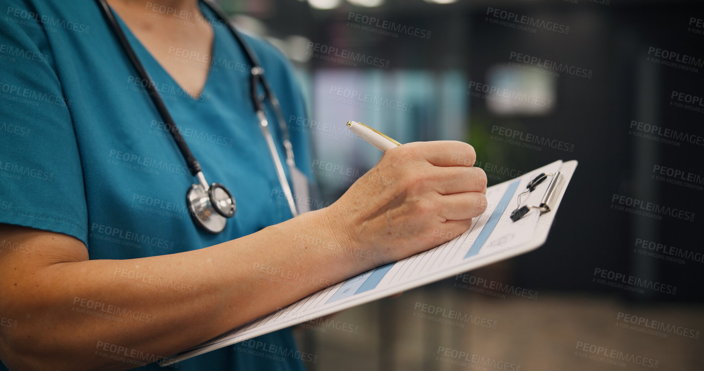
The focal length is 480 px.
What is the longest dimension of the clipboard? Measure in mm. Roughly is fine. Reply in plain English. -> I'd guess 322 millimetres.
Quick check: width of the stethoscope chest piece? Measure in mm. Roughly is fine. Reply in plain English. -> About 46 millimetres across.
Between the stethoscope chest piece located at (210, 206) and the metal clipboard clip located at (545, 198), how far is it? Measure in mm. Roughly is fine. Reply in plain English. -> approx 283 millimetres
